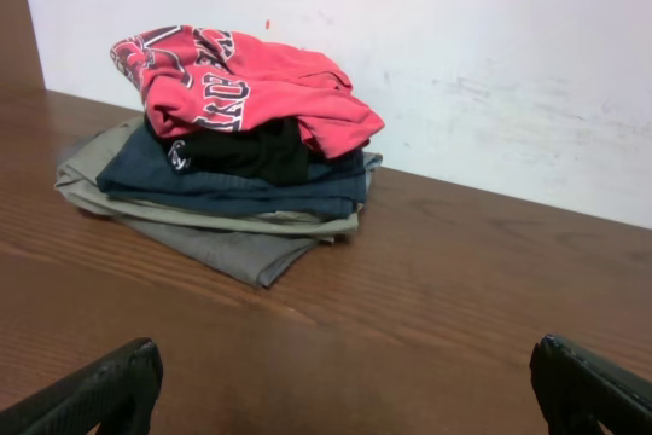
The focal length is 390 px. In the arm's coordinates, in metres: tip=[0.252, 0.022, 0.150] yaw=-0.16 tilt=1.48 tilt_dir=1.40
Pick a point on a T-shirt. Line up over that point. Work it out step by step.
T-shirt: pixel (243, 83)
Going straight down, the gripper lands: below the picture
Offset right in the picture ≈ -0.098 m
Offset up in the picture ≈ 0.316 m
Picture right, in the arm's axes = (cos(yaw), sin(yaw)) = (cos(-0.16), sin(-0.16)) = (0.987, -0.159)
Picture up, in the arm's axes = (-sin(yaw), cos(yaw)) = (0.159, 0.987)
Move = offset right × picture right + offset up × picture up = -0.098 × (0.987, -0.159) + 0.316 × (0.159, 0.987) = (-0.046, 0.327) m
Goal = tip + move = (0.252, 0.022) + (-0.046, 0.327) = (0.206, 0.349) m
Length of the move = √((-0.046)² + 0.327²) = 0.330 m
Lined up before moving (within 0.02 m)? 0.330 ≥ 0.02, so no
